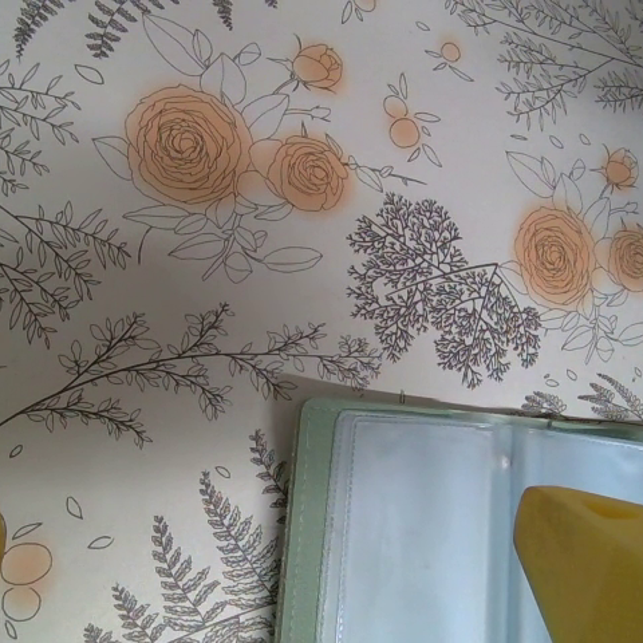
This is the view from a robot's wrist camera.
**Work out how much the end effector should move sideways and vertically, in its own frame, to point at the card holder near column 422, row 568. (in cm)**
Go 5.3 cm right and 7.0 cm down.

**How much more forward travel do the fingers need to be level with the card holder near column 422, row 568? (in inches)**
1.8 in ahead.

